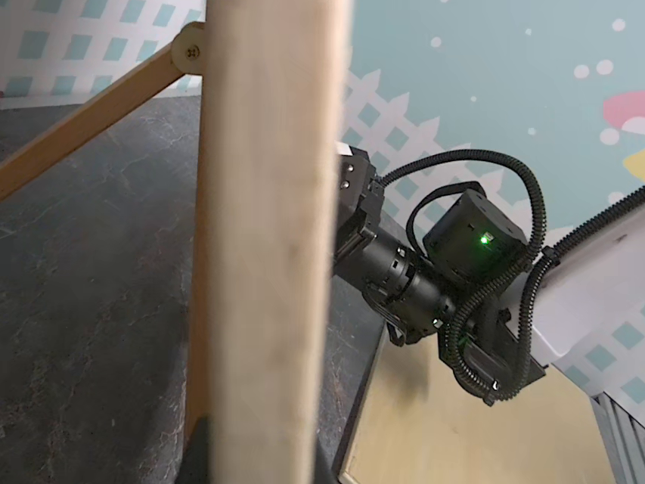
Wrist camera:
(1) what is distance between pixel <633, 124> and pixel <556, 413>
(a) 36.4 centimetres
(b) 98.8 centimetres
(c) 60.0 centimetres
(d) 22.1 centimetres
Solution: a
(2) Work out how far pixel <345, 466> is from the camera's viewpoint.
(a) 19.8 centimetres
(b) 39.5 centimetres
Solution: b
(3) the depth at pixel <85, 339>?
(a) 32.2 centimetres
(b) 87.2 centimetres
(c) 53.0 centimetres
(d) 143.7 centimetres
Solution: a
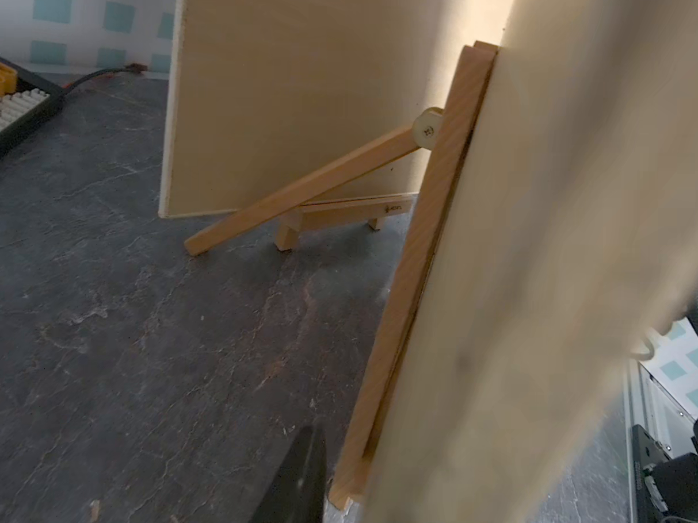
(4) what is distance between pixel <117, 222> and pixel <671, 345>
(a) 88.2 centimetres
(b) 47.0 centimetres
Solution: a
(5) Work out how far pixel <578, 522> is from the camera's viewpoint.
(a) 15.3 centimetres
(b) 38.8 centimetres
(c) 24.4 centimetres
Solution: b
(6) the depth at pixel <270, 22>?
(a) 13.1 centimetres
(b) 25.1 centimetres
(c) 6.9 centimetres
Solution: b
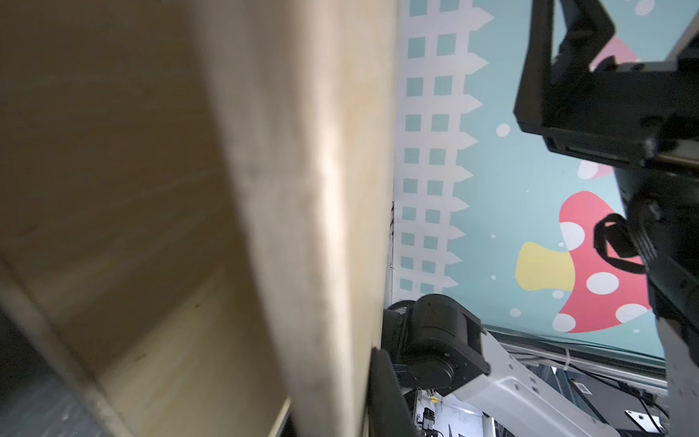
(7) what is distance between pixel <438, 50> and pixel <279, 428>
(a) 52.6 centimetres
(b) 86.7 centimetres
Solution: a
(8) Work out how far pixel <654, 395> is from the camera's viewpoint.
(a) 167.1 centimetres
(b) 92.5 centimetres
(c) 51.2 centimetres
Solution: c
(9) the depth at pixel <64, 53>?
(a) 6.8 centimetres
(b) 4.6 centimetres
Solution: a
